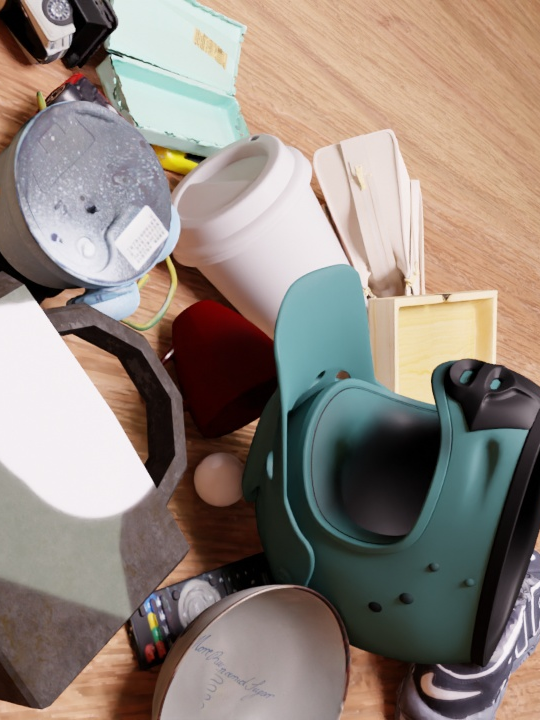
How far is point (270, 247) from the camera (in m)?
0.717
